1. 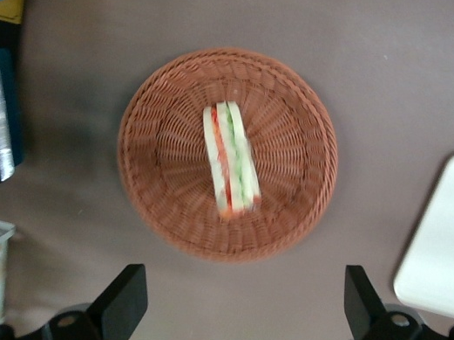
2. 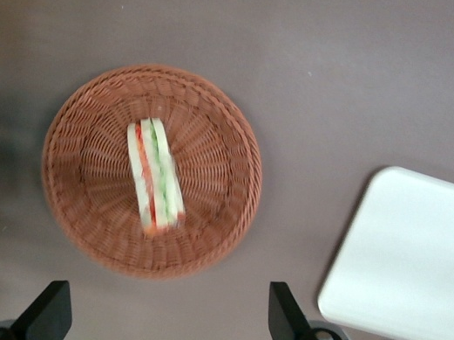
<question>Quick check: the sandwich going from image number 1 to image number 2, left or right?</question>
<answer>Left</answer>
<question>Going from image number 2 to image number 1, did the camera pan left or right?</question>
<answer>Left</answer>
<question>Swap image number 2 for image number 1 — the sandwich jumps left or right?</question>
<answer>Right</answer>
